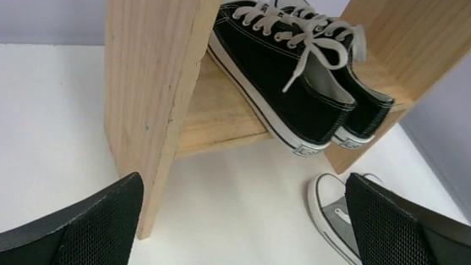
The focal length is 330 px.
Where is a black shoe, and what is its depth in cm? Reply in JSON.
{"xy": [260, 47], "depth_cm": 34.4}
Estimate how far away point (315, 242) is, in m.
0.538
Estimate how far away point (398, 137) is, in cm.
78.7
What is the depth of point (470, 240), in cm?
7.4
